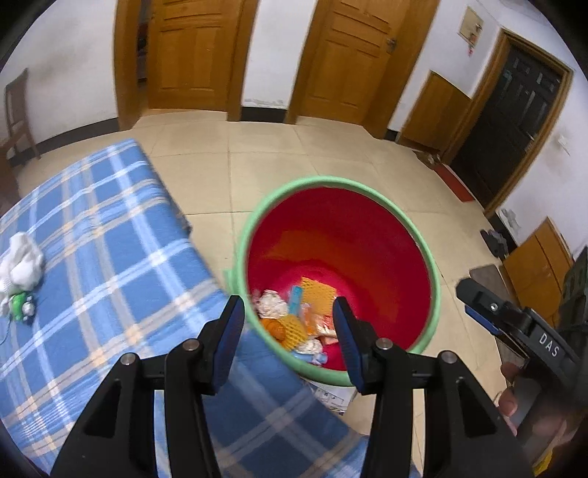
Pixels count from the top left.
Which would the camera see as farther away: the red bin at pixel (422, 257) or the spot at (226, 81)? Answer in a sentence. Between the red bin at pixel (422, 257) and the spot at (226, 81), the more distant from the lens is the spot at (226, 81).
